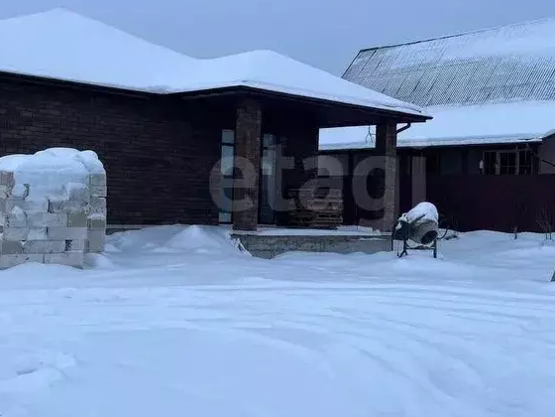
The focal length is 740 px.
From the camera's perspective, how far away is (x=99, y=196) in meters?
10.4

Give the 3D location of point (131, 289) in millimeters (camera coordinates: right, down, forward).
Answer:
(-1560, 862, 8048)

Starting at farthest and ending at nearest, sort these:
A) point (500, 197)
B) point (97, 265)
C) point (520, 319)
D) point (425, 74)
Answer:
point (425, 74) → point (500, 197) → point (97, 265) → point (520, 319)

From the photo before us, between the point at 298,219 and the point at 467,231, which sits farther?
the point at 467,231

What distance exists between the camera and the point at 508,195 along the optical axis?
17.4m

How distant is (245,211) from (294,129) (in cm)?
345

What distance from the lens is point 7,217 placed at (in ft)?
30.2

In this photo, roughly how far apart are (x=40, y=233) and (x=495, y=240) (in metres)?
10.3

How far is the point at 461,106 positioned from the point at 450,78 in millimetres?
1809

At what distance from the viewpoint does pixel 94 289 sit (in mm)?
7963

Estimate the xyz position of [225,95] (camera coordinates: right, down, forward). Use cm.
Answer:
(-88, -191, 1251)

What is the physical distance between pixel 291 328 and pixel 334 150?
16.4m

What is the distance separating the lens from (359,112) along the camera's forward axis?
1431cm

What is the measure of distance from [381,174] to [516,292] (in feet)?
36.9

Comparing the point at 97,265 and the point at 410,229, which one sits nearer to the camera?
the point at 97,265

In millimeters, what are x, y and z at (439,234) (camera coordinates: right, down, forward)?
(3410, 553, 15395)

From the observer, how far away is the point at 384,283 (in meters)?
9.22

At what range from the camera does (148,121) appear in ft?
43.9

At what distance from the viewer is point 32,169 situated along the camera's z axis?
9.35m

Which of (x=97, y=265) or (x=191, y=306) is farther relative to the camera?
(x=97, y=265)

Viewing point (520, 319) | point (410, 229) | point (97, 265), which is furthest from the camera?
point (410, 229)

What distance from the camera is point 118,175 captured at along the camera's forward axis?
42.9 feet

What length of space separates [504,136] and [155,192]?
908 cm
